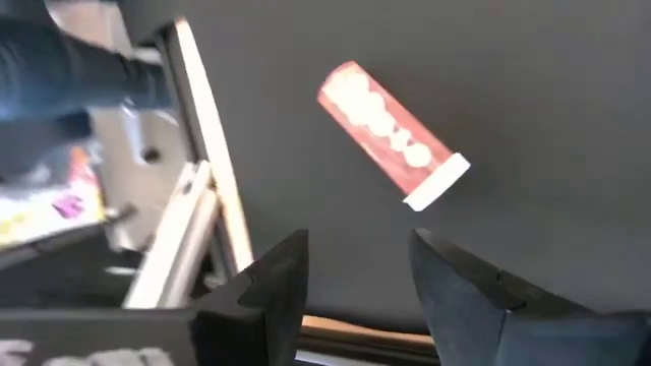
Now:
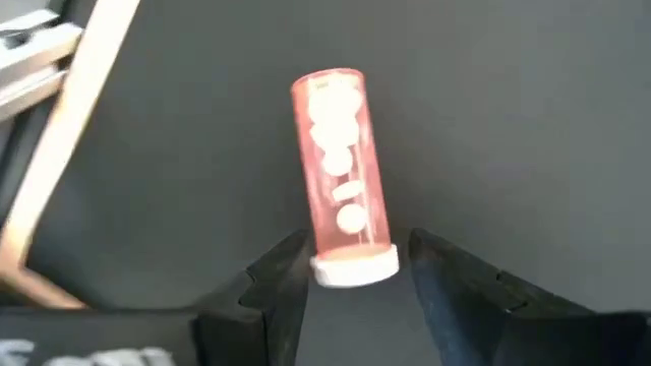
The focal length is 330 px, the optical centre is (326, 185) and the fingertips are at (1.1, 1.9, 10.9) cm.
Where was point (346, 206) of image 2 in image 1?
[408, 149]
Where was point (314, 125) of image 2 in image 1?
[347, 114]
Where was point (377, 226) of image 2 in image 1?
[435, 150]
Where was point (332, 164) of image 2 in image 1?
[379, 129]
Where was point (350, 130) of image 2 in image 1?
[374, 101]
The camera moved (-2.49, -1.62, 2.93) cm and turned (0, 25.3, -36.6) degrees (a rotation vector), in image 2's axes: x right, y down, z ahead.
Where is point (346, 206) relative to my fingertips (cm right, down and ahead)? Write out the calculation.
Match in image 1: (408, 149)
Lens distortion: small
Corrected for the turn = (408, 149) rotated by (0, -25.3, 36.6) degrees = (275, 160)
Parallax in x = 275 - 346 = -71 px
Pixels from centre = 275 - 326 = -51 px
Depth = (focal length * move right - pixels from centre * move ahead) / parallax = (330 * (-2.49) - (-51) * 2.93) / (-71) = (-821.7 - (-149.43)) / (-71) = -672.27 / (-71) = 9.5 cm
Right of the camera = (x - centre x) * depth / focal length = (346 - 326) * 9.5 / 330 = 0.6 cm
Down from the camera = (y - centre y) * depth / focal length = (206 - 185) * 9.5 / 330 = 0.6 cm
From the fingertips = (right, down, depth) - fingertips = (0.6, 0.6, 9.5) - (1.1, 1.9, 10.9) = (-0.5, -1.3, -1.4) cm
Between the fingers? maybe
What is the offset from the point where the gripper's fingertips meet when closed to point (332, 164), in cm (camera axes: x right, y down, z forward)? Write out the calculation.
Match in image 1: (379, 129)
Lens distortion: small
Corrected for the turn = (379, 129) rotated by (0, -25.3, 36.6) degrees = (264, 126)
Parallax in x = 264 - 332 = -68 px
Pixels from centre = 264 - 326 = -62 px
Depth = (focal length * move right - pixels from centre * move ahead) / parallax = (330 * (-2.49) - (-62) * 2.93) / (-68) = (-821.7 - (-181.66)) / (-68) = -640.04 / (-68) = 9.4 cm
Right of the camera = (x - centre x) * depth / focal length = (332 - 326) * 9.4 / 330 = 0.2 cm
Down from the camera = (y - centre y) * depth / focal length = (164 - 185) * 9.4 / 330 = -0.6 cm
From the fingertips = (right, down, depth) - fingertips = (0.2, -0.6, 9.4) - (1.1, 1.9, 10.9) = (-0.9, -2.5, -1.5) cm
Between the fingers? no
